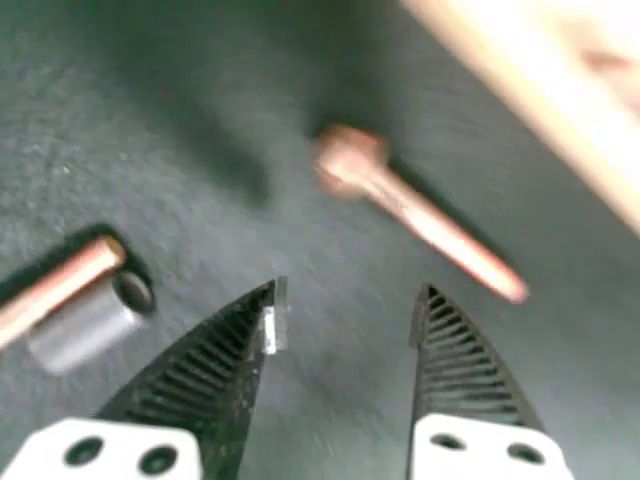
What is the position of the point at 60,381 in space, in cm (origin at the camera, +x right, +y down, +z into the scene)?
(-9.6, 5.2, 16.7)

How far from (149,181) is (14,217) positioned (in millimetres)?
44

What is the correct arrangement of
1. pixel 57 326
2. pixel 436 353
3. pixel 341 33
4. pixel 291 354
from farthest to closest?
pixel 291 354, pixel 57 326, pixel 341 33, pixel 436 353

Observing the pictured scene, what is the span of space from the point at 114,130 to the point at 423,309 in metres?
0.10

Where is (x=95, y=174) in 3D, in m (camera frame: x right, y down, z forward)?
(-0.068, -0.020, 0.137)

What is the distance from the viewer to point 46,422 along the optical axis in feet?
0.57

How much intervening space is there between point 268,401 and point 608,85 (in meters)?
0.15

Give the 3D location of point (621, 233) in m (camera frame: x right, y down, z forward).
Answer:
(0.103, -0.003, 0.155)

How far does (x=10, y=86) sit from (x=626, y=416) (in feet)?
0.84

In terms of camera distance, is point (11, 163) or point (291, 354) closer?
point (11, 163)

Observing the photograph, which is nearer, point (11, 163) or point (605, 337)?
point (11, 163)

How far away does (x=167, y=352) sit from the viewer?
0.317 feet

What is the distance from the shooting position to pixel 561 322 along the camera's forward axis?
169mm

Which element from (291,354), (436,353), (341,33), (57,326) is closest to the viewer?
(436,353)

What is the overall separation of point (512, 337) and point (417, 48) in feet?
0.36

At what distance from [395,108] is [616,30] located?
0.06m

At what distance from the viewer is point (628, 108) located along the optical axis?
0.429 ft

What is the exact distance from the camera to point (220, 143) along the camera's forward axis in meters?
0.14

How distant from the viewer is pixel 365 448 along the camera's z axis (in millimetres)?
189

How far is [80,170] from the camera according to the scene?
0.14 meters

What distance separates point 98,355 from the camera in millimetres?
164

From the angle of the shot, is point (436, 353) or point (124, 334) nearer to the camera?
point (436, 353)

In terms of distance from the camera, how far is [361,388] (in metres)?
0.18
